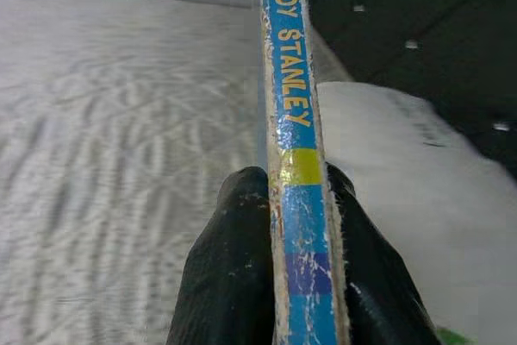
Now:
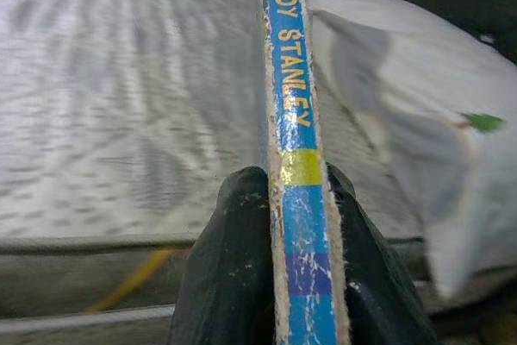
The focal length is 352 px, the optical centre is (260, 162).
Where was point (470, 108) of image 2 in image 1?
hidden
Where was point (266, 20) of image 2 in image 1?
moved
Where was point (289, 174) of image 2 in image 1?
moved
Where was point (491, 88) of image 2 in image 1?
[461, 272]
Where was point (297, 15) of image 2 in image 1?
moved
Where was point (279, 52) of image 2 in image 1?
moved
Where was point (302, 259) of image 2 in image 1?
moved
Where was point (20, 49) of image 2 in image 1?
out of view
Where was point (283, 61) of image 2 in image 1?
moved
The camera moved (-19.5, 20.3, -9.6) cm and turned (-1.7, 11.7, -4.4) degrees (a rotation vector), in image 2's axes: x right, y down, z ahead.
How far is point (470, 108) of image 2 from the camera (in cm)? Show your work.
In image 1: hidden, so can't triangulate
Depth ≈ 43.9 cm
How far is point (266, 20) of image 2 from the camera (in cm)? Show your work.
In image 1: it moved, so can't triangulate
Depth ≈ 8.4 cm
